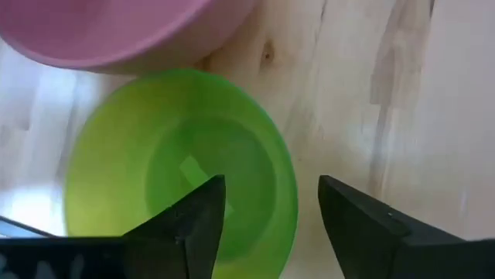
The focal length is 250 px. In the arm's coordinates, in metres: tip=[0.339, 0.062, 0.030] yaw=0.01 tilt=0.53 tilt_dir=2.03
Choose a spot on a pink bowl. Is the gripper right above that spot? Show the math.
Pink bowl: pixel (93, 35)
Where the gripper would land: (283, 182)
Error right in the image: about -0.106 m
Error up in the image: about 0.087 m
Image right, in the arm's axes = (cos(yaw), sin(yaw)) = (cos(0.01), sin(0.01)) = (1.000, 0.010)
Image up, in the arm's axes = (-sin(yaw), cos(yaw)) = (-0.010, 1.000)
Move = error right * image right + error up * image up = -0.106 * (1.000, 0.010) + 0.087 * (-0.010, 1.000) = (-0.107, 0.086) m
Target = tip + move = (0.339, 0.062) + (-0.107, 0.086) = (0.232, 0.148) m
Length of the move = sqrt((-0.107)^2 + 0.086^2) = 0.137 m
Lined up (within 0.02 m)? 0.137 >= 0.02, so no
